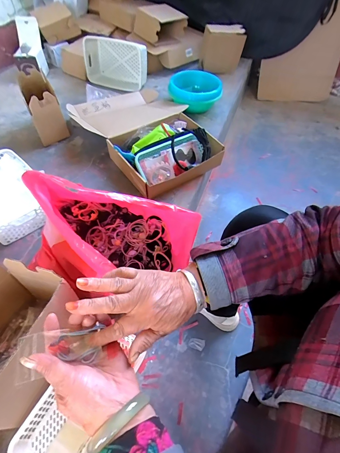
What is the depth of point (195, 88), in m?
1.087
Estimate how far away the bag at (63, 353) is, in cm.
30.1
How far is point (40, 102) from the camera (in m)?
0.929
